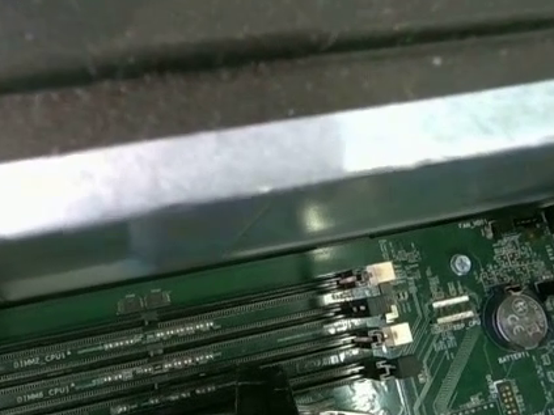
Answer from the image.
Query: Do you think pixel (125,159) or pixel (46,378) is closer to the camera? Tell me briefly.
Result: Should be pixel (125,159).
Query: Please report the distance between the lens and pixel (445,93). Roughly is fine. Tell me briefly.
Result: That's 4cm.
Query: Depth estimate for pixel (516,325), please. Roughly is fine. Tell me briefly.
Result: 20cm or so.
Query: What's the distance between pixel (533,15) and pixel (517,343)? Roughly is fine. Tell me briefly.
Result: 18cm
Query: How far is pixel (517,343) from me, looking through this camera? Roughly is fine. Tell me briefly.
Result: Somewhere near 20cm.
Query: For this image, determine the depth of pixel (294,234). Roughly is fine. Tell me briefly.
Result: About 17cm from the camera.
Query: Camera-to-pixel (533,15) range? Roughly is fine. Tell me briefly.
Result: Roughly 4cm.
